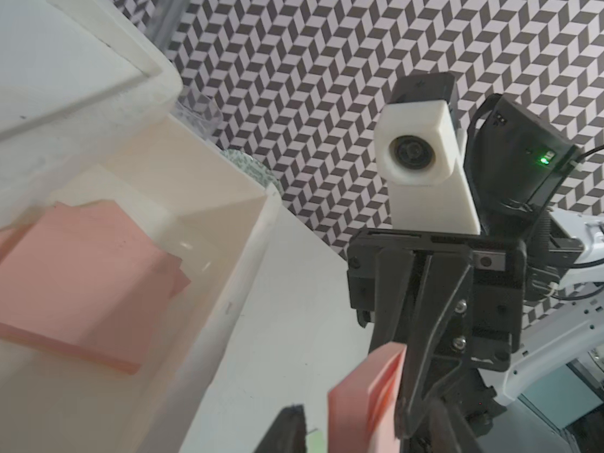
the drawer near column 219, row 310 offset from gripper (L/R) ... 7.0 cm to the left
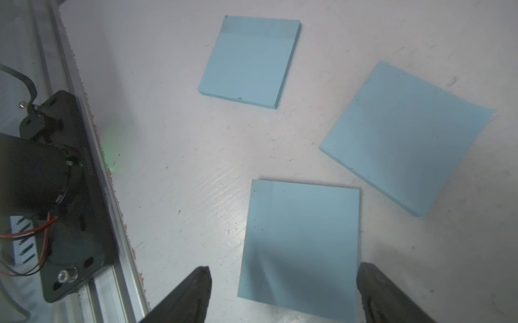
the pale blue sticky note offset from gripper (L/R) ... 2.0 cm to the right
